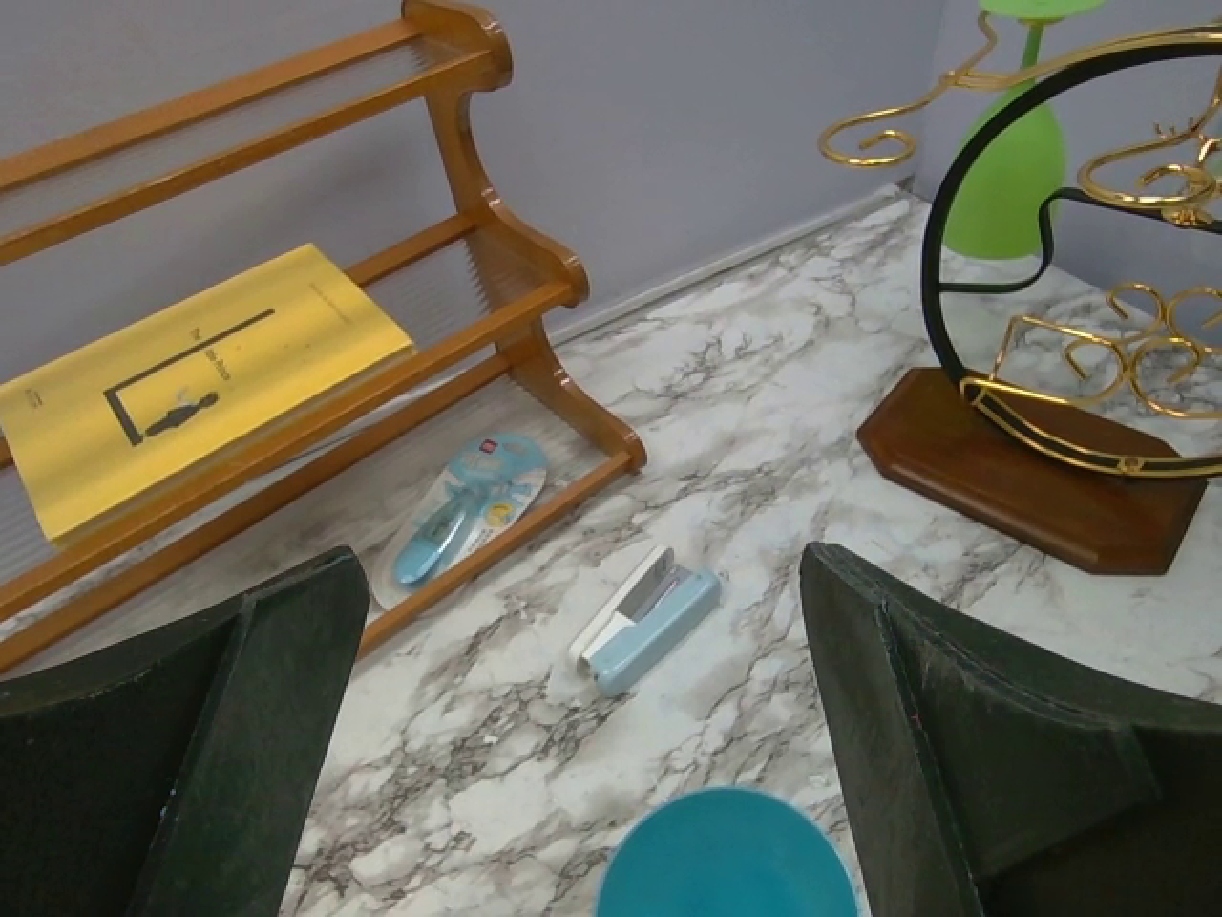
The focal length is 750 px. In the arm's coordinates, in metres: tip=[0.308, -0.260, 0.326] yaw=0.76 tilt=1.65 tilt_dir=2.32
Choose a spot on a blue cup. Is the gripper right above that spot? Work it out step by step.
Blue cup: pixel (722, 851)
Where the gripper would land: (642, 825)
Offset right in the image ≈ 0.027 m
Offset up in the image ≈ -0.002 m
Image right, in the arm's axes = (cos(yaw), sin(yaw)) = (cos(0.76), sin(0.76)) = (0.725, 0.689)
Image up, in the arm's axes = (-sin(yaw), cos(yaw)) = (-0.689, 0.725)
Move = offset right * image right + offset up * image up = 0.027 * (0.725, 0.689) + (-0.002) * (-0.689, 0.725) = (0.021, 0.017) m
New position = tip + move = (0.308, -0.260) + (0.021, 0.017) = (0.329, -0.243) m
Length of the move = sqrt(0.021^2 + 0.017^2) = 0.027 m
Lined up (within 0.02 m)? 0.027 >= 0.02, so no
